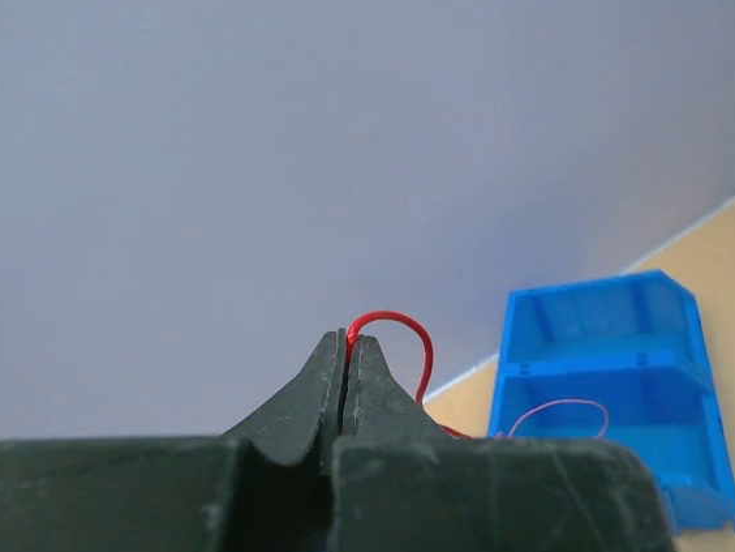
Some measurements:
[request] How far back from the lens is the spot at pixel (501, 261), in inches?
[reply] 30.0in.
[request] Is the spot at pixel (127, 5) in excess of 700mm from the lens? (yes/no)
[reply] No.
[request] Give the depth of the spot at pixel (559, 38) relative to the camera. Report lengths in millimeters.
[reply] 635mm.
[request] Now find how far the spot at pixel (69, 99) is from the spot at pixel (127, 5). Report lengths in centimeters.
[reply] 10.7cm.
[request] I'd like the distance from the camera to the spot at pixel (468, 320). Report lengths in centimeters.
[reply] 79.3cm.
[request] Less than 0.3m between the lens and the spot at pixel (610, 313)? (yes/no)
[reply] No.
